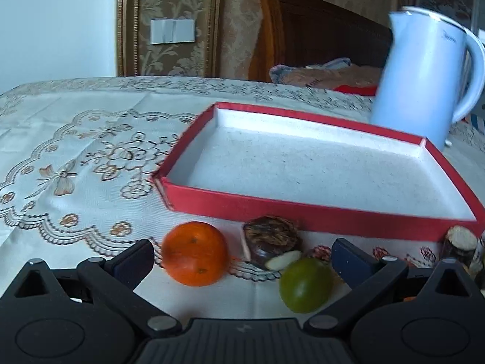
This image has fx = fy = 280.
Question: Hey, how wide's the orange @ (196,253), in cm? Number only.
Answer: 4.3

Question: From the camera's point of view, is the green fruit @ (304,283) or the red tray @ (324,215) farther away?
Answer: red tray

